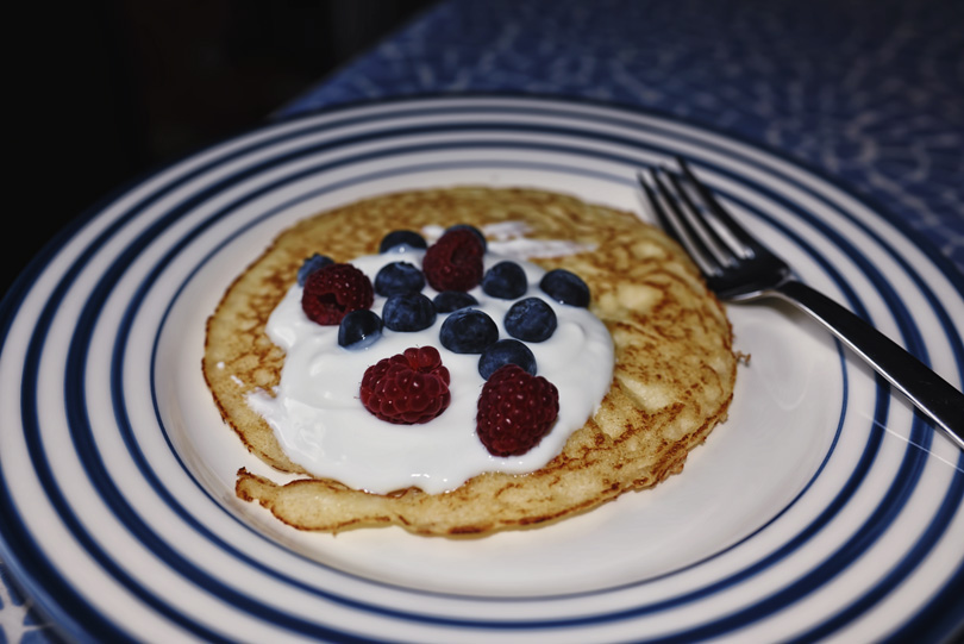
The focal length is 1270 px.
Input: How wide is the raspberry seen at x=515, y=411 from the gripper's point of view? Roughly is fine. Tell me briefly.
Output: 0.02 meters, roughly.
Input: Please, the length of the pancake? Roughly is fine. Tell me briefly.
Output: That's around 0.14 meters.
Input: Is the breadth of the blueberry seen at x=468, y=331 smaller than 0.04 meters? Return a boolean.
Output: True
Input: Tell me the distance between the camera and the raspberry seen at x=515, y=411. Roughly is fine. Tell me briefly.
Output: Around 0.29 meters.
